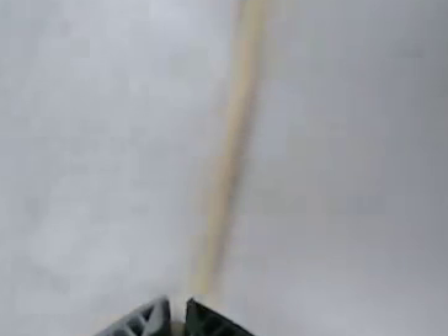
The spot at <82, 211> is at a depth of 15.3 centimeters.
Along the camera's viewing axis, the spot at <390, 320> is 16.4 centimeters out.
Straight-line distance, the spot at <390, 320> to the wooden chopstick @ <234, 129>: 7.5 centimeters.
The front-to-back separation from the spot at <3, 25> back to the spot at <287, 325> is 2.8 centimeters.
